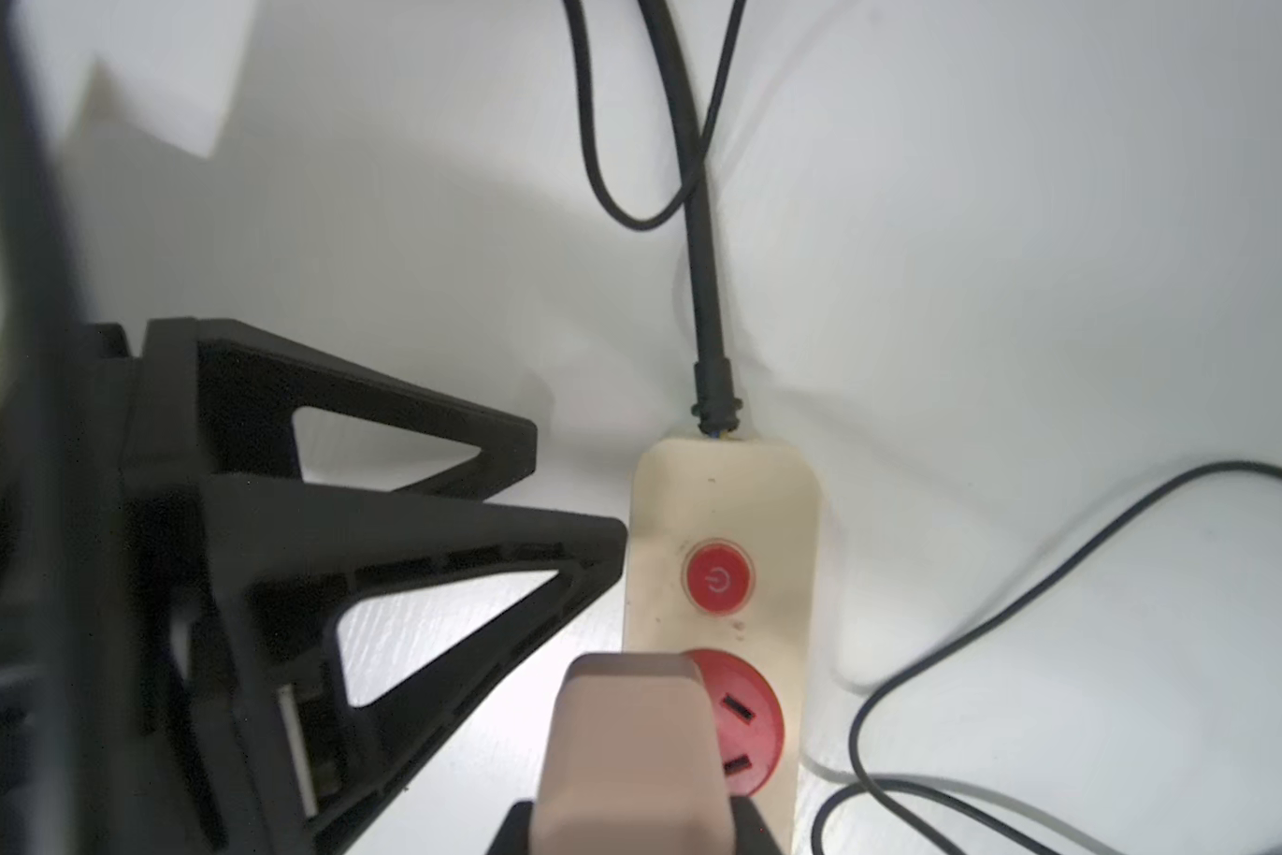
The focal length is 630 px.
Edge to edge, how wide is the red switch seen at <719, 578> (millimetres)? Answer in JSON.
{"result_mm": 18}
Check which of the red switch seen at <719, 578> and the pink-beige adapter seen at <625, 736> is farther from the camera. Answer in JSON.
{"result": "red switch"}
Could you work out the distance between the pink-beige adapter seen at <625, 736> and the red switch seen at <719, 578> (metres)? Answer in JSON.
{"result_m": 0.077}
